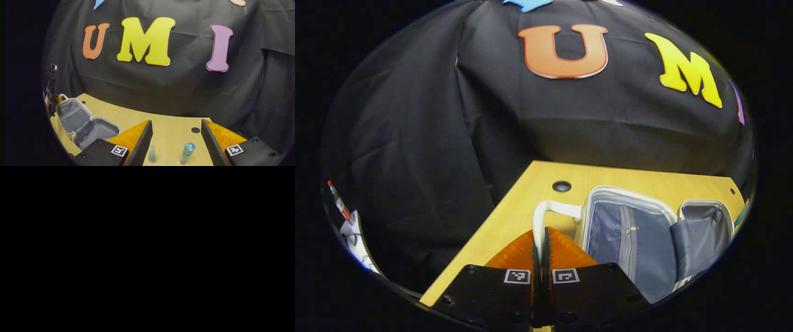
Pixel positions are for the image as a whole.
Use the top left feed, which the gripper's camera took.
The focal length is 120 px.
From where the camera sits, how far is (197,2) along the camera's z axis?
54.5cm

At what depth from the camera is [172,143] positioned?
52.1 cm

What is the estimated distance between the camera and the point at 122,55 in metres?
0.77

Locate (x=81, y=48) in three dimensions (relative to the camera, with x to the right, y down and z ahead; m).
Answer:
(-0.612, -0.336, 0.878)

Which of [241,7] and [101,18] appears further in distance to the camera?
[101,18]

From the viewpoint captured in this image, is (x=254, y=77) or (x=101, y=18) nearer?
(x=254, y=77)

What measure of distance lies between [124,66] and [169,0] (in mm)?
603

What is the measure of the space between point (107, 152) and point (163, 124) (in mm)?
669

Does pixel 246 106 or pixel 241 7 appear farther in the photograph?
pixel 246 106

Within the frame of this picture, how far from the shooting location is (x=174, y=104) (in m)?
0.78

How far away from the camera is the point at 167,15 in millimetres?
625

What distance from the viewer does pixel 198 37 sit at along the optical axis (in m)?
0.61

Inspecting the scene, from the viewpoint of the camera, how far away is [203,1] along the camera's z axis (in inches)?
20.79

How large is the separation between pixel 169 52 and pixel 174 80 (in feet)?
0.65

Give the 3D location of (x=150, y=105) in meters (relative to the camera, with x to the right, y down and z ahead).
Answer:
(0.022, 0.185, 0.830)

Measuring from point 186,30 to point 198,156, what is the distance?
787mm

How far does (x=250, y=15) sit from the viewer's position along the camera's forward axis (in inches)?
18.02
